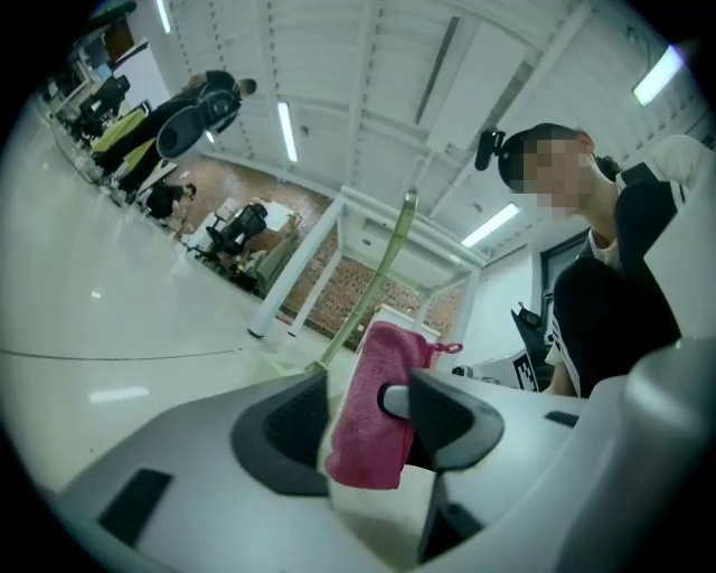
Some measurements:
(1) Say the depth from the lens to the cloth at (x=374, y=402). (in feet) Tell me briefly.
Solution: Close to 0.4 ft.
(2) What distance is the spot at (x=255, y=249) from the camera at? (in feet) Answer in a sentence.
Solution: The camera is 9.3 ft from the spot at (x=255, y=249).
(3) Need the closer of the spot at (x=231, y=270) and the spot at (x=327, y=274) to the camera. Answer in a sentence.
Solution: The nearer one is the spot at (x=327, y=274).
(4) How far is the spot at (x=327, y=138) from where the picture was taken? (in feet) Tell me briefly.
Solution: About 8.2 ft from the camera.
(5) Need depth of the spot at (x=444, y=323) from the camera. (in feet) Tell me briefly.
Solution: Around 9.9 ft.
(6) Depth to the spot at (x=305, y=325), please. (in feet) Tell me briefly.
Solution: Approximately 8.7 ft.
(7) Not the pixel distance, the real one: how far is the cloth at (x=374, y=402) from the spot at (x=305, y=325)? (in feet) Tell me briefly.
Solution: 9.0 ft or so.
